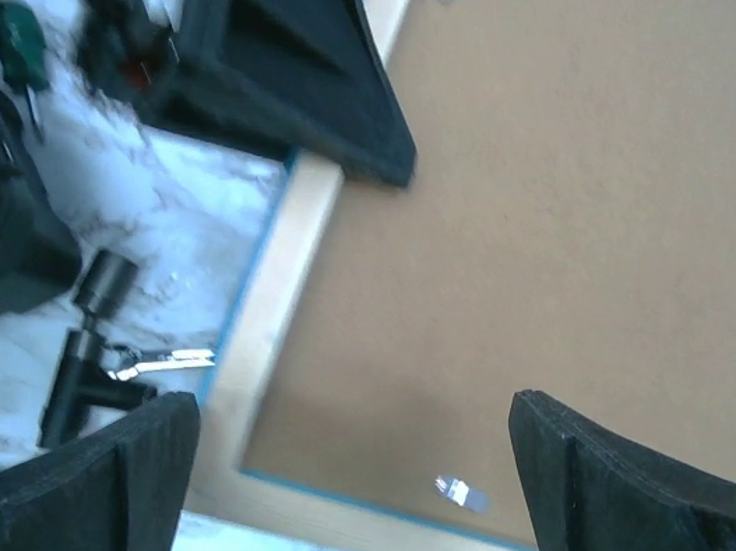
Give the horizontal offset in the image from the fingertips to the screwdriver located at (14, 28).
(1) 239 mm to the right
(2) 239 mm to the left
Answer: 2
Would you say the small metal clip located at (136, 363) is left or right of the gripper?
(1) left
(2) right
Answer: 1
How far past the fingertips, in the pointing direction, is the screwdriver located at (14, 28)?
(1) 992 mm
(2) 1750 mm
(3) 562 mm
(4) 319 mm
Answer: 4
